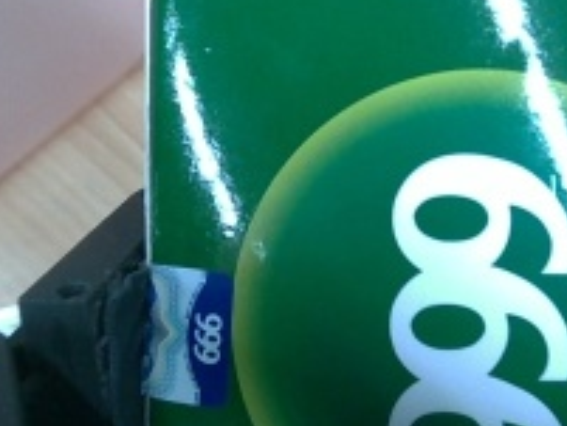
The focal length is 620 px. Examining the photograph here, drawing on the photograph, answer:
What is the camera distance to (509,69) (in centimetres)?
6.6

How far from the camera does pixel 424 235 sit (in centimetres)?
7.0

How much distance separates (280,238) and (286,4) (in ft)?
0.089

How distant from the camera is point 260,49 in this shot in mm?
72

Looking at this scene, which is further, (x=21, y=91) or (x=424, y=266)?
(x=21, y=91)

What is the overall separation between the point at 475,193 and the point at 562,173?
1.0 cm

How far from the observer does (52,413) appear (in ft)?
0.243

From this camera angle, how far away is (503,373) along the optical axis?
7.0 cm

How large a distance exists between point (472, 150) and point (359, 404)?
0.033 metres

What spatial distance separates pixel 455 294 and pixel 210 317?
0.029 metres

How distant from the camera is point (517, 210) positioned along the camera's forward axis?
67 mm

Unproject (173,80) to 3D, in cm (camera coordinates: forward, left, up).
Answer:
(7.4, 1.3, 1.6)

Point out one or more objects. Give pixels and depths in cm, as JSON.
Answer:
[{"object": "carton", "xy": [478, 179], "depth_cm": 6.8}]

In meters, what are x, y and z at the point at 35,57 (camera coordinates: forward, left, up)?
(0.179, 0.066, 0.043)

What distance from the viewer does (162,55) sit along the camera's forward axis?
0.074 meters

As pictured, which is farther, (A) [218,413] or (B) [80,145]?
(B) [80,145]

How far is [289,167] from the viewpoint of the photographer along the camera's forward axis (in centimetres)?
7.2

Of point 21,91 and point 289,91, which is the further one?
point 21,91
